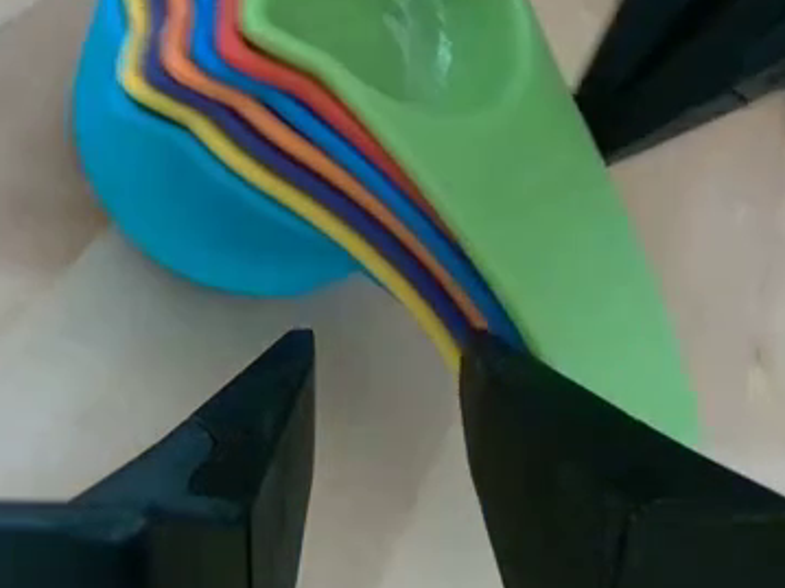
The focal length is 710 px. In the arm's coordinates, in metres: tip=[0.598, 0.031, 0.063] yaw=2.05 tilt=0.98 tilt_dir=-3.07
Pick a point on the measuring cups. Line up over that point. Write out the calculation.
Measuring cups: pixel (267, 160)
Where the gripper would land: (244, 430)
Error right in the image ≈ -0.025 m, ignoring height (the point only appears right of the landing spot because of the viewpoint)
Error up in the image ≈ 0.023 m
Image right, in the arm's axes = (cos(yaw), sin(yaw)) = (cos(2.05), sin(2.05)) = (-0.461, 0.887)
Image up, in the arm's axes = (-sin(yaw), cos(yaw)) = (-0.887, -0.461)
Move = error right × image right + error up × image up = -0.025 × (-0.461, 0.887) + 0.023 × (-0.887, -0.461) = (-0.009, -0.033) m
New position = tip + move = (0.598, 0.031) + (-0.009, -0.033) = (0.589, -0.002) m
Distance to move = √((-0.009)² + (-0.033)²) = 0.034 m
Already lined up (within 0.02 m)? 0.034 ≥ 0.02, so no
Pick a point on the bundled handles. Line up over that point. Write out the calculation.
Bundled handles: pixel (455, 304)
Where the gripper would land: (244, 430)
Error right in the image ≈ 0.010 m
Error up in the image ≈ 0.009 m
Image right, in the arm's axes = (cos(yaw), sin(yaw)) = (cos(2.05), sin(2.05)) = (-0.461, 0.887)
Image up, in the arm's axes = (-sin(yaw), cos(yaw)) = (-0.887, -0.461)
Move = error right × image right + error up × image up = 0.010 × (-0.461, 0.887) + 0.009 × (-0.887, -0.461) = (-0.013, 0.005) m
New position = tip + move = (0.598, 0.031) + (-0.013, 0.005) = (0.585, 0.036) m
Distance to move = √((-0.013)² + 0.005²) = 0.014 m
Already lined up (within 0.02 m)? 0.014 < 0.02, so yes
